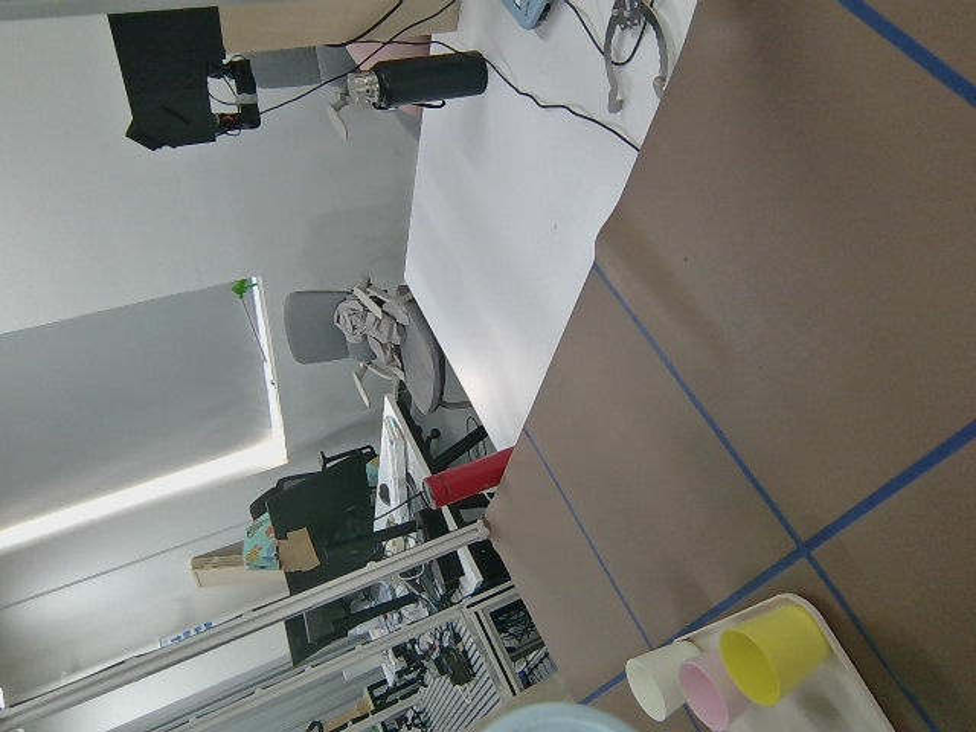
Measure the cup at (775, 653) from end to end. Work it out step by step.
Physical size ~ 9.7 cm
Edge pixels: (731, 678), (820, 630)
Size in the image = sqrt((820 - 731)**2 + (678 - 630)**2) = 101 px
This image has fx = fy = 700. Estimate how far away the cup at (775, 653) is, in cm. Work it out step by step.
Depth = focal length * physical size / size in the image = 700 * 9.7 / 101 = 67.2 cm
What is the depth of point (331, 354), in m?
3.17
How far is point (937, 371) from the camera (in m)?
0.52
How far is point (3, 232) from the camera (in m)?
2.60
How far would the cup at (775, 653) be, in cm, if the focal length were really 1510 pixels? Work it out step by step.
Depth = focal length * physical size / size in the image = 1510 * 9.7 / 101 = 145.0 cm
